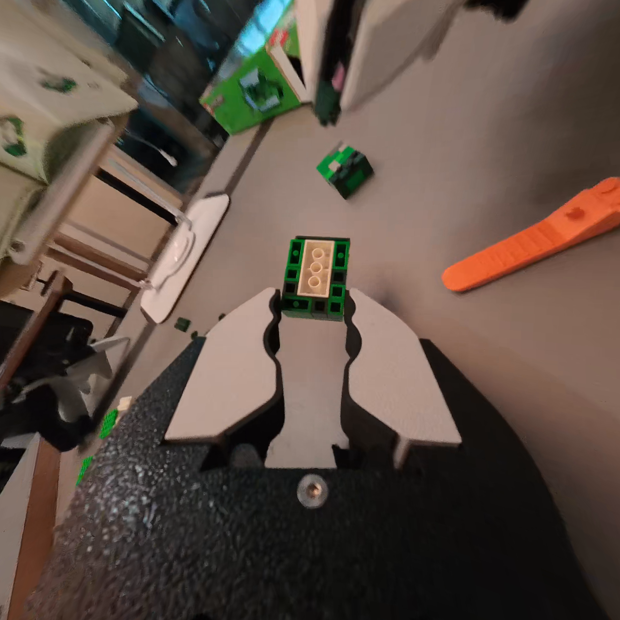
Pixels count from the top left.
Q: How far apart are the surface at x=306, y=180 and the surface at x=48, y=130 in real space, point to point? Tell me briefly.
A: Roughly 10.6 inches.
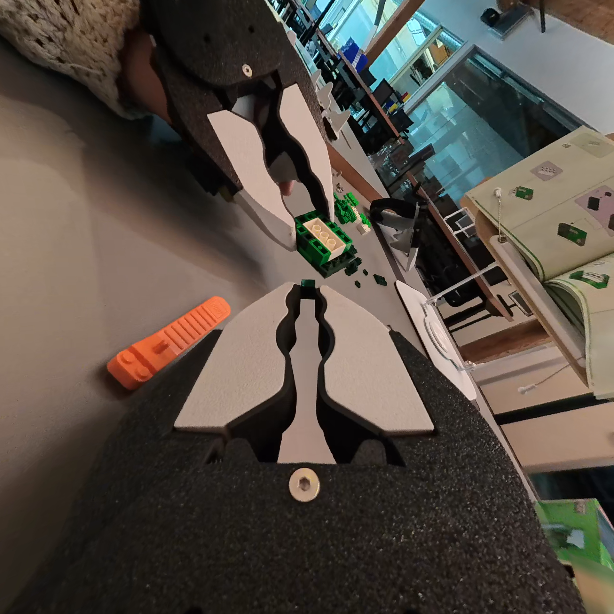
Q: How far apart are the surface at x=478, y=429 and the surface at x=382, y=41 in real space, point to point? Tell me briefly.
A: Roughly 230.8 inches.
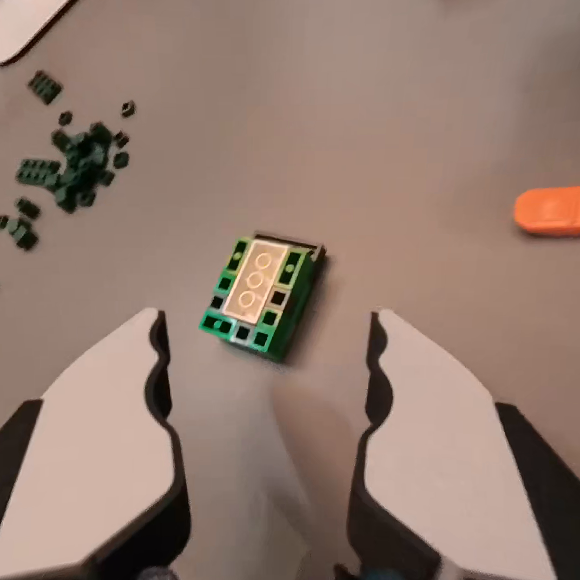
Q: How far apart are the surface at x=308, y=455 and the surface at x=475, y=519 in real space, point to point? Tell me briefly.
A: Roughly 3.5 inches.
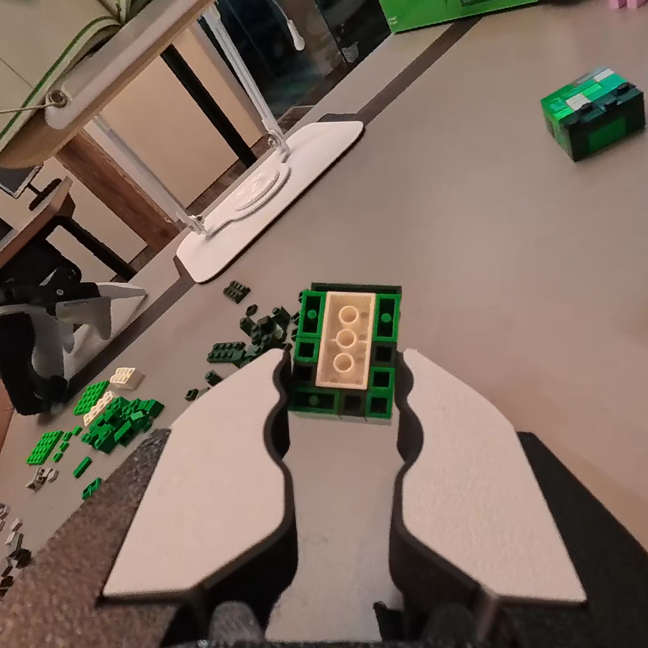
Q: How far apart are the surface at x=380, y=416 and the surface at x=333, y=202 in real space, point to point? Tell me briefly.
A: Roughly 11.0 inches.
